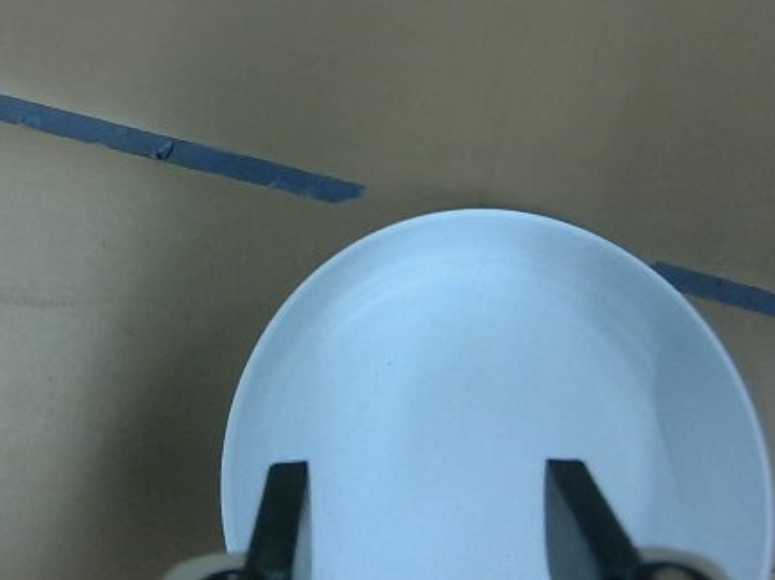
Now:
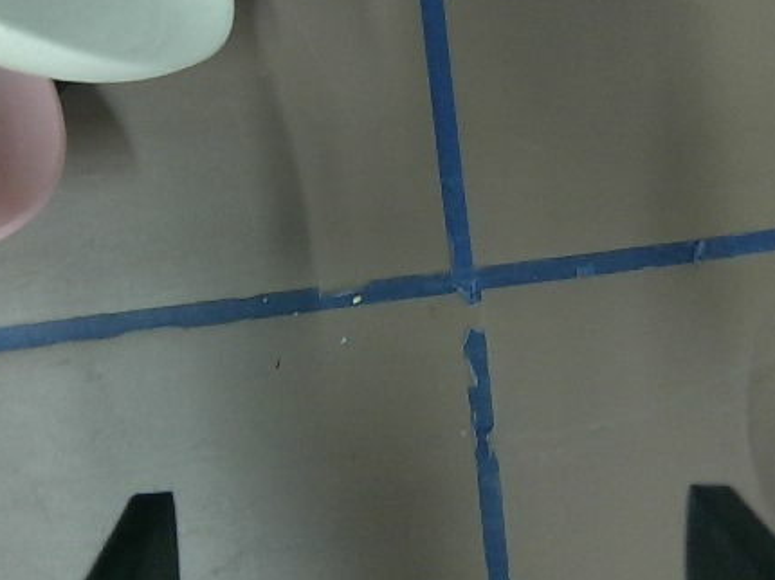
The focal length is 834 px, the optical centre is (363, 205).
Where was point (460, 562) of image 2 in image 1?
out of view
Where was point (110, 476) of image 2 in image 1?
out of view
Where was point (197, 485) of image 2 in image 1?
out of view
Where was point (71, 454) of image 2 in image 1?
out of view
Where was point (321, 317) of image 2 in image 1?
out of view
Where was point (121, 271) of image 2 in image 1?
out of view
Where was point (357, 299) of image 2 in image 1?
out of view
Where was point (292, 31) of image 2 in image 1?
out of view
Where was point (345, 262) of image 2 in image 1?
out of view
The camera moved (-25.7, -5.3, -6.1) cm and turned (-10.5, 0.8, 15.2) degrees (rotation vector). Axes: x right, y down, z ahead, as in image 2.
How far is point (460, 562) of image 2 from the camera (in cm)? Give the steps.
In image 1: out of view, so can't triangulate
Depth by eye ≈ 38.2 cm
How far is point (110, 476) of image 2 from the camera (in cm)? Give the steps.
In image 1: out of view, so can't triangulate
Depth by eye ≈ 35.7 cm
